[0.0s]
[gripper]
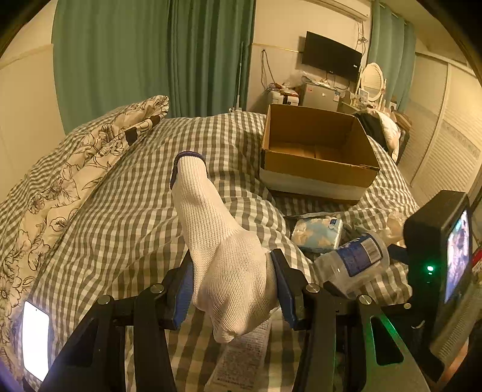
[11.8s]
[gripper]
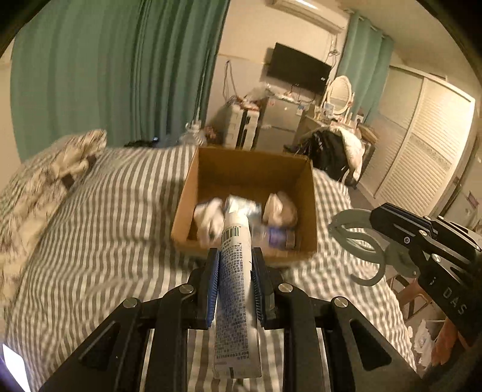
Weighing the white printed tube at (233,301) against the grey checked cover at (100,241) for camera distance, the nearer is the white printed tube.
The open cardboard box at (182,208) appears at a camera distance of two hundred eighty-seven millimetres.
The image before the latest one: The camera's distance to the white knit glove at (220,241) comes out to one hundred ten millimetres.
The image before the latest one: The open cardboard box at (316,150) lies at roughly four hundred twenty-one millimetres from the camera.
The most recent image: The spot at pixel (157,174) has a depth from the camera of three hundred eighty-two millimetres.
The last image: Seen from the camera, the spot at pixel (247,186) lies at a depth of four hundred twenty-seven millimetres.
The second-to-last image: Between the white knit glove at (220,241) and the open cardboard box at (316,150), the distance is four hundred eleven millimetres.
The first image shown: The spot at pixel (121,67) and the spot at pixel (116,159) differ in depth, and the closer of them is the spot at pixel (116,159).
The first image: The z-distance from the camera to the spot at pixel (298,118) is three hundred eighty-three millimetres.
